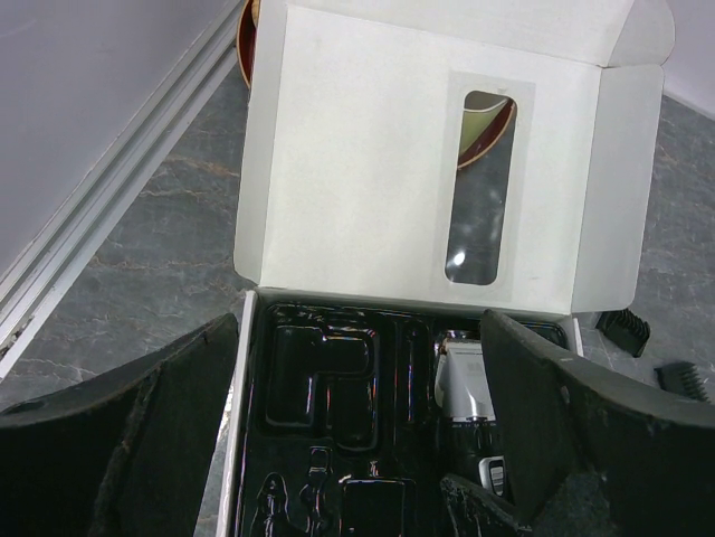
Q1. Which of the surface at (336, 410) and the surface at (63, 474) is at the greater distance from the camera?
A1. The surface at (336, 410)

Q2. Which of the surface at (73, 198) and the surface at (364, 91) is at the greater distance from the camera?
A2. The surface at (73, 198)

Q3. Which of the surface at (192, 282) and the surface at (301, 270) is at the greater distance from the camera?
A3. The surface at (192, 282)

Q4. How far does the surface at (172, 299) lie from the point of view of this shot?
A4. 36.8 cm

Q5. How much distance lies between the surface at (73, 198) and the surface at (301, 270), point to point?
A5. 23.1 cm

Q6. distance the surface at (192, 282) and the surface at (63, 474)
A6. 33.0 cm

